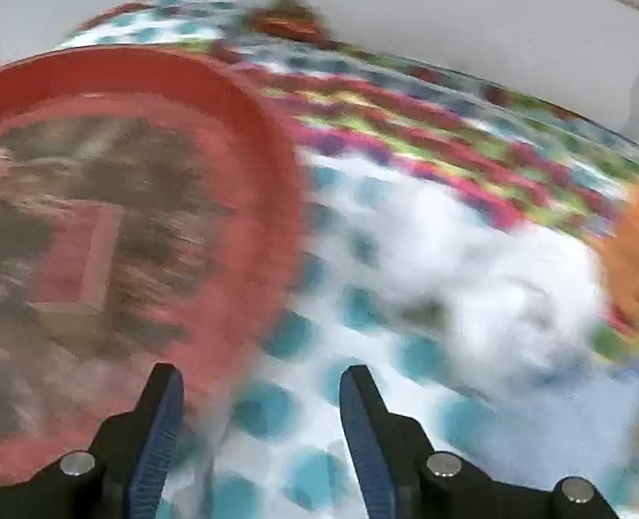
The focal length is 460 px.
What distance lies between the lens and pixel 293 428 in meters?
0.18

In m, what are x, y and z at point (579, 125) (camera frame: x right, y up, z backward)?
(0.220, 0.108, -0.331)

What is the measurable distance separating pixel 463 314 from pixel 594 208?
0.17m

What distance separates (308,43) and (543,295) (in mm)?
307

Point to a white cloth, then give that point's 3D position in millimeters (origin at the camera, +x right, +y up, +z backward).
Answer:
(516, 289), at (77, -12, -169)

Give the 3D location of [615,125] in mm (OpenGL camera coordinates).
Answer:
(261, 112, -330)

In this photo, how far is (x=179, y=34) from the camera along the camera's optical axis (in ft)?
1.10

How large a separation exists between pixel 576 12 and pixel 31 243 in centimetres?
41.1

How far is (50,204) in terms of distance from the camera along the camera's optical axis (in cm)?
23.9

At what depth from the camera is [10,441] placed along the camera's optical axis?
0.503ft

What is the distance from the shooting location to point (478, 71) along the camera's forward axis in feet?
1.18

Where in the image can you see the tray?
[268,184]

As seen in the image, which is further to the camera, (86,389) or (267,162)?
(267,162)

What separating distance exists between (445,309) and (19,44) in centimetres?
73.0

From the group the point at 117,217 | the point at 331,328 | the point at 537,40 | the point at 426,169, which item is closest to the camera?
the point at 331,328

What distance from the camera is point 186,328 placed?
0.20m

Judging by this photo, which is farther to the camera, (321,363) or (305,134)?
(305,134)

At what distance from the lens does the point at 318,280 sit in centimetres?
22.2

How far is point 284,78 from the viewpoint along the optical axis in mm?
335
